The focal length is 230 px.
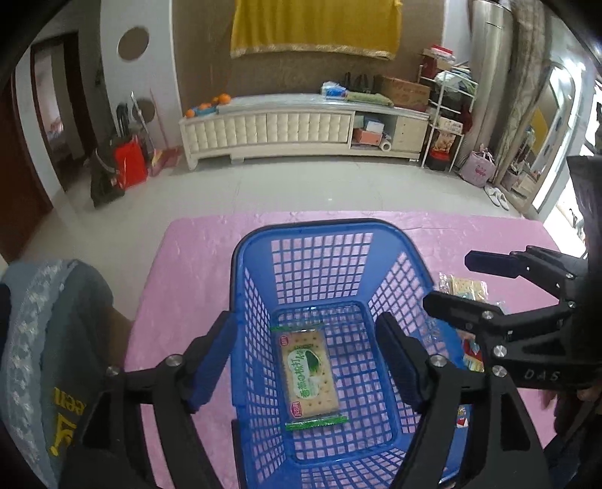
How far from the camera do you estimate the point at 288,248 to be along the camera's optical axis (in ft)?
0.769

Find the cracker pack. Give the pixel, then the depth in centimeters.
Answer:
(309,374), 23.6 centimeters

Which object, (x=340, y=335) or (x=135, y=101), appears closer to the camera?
(x=340, y=335)

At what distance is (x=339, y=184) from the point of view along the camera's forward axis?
1.247 m

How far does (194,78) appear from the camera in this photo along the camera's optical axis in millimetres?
1141

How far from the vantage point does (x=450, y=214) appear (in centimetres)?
46.5

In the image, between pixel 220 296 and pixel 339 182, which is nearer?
pixel 220 296

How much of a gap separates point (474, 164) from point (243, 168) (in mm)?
1674

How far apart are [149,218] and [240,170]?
2.064ft

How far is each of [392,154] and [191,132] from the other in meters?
1.364

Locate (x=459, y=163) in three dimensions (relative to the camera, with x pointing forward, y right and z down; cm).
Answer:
(141.6, 121.5, -70.1)

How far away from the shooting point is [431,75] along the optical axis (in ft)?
3.529

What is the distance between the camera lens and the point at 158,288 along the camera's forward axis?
1.027 feet

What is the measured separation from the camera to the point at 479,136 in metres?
1.211

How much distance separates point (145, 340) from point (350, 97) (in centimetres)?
149.5

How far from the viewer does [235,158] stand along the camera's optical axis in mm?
1365

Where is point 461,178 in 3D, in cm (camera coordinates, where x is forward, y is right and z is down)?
(145.1, 123.9, -58.9)

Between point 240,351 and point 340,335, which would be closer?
point 240,351

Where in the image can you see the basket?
(312, 233)
